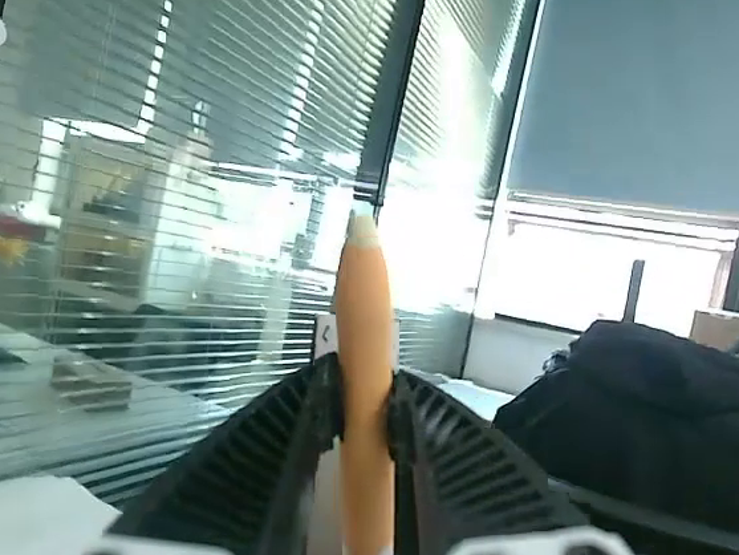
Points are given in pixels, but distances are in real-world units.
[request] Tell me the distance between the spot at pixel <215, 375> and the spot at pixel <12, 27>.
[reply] Approx. 25in
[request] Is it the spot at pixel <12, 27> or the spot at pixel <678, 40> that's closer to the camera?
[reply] The spot at pixel <12, 27>
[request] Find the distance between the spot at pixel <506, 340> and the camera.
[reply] Approx. 83in
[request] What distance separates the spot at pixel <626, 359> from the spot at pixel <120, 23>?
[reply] Approx. 33in
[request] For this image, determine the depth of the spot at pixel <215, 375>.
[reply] Approx. 43in
